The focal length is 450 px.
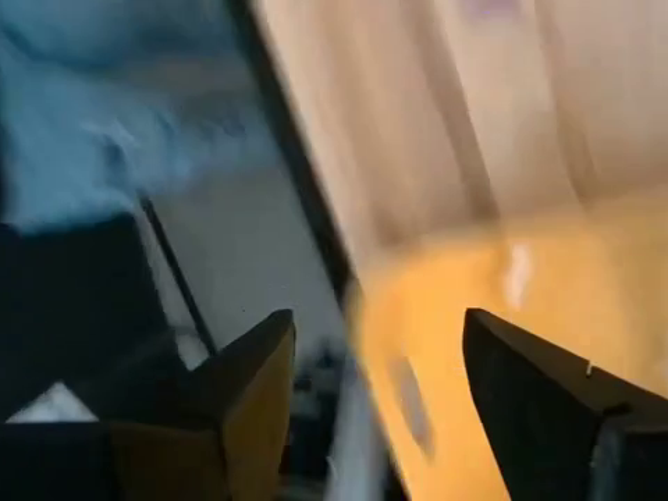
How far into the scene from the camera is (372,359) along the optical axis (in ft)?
0.638

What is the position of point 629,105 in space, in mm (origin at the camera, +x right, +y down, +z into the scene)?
(113, -56, 169)

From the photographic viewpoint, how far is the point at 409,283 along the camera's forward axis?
0.204 m

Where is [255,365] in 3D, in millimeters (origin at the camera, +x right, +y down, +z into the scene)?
(-13, 19, 74)

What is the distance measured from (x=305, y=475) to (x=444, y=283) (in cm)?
22.0

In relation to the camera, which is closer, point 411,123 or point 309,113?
point 411,123

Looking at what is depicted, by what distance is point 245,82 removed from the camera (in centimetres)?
27.0

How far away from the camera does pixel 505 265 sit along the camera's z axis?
0.213 metres

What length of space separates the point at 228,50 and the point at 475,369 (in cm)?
24.4

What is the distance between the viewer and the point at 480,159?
0.207m

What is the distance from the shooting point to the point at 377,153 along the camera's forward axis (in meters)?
0.236

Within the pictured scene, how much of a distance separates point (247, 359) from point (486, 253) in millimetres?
166

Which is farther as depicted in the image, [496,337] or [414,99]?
[414,99]

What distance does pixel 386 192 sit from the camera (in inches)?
9.48

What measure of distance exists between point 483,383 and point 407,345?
11.6cm

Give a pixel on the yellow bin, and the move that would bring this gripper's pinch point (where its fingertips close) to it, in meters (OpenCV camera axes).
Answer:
(585, 306), offset (0.100, 0.007, 0.089)

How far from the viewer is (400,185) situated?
235mm

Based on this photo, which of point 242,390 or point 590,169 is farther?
point 590,169
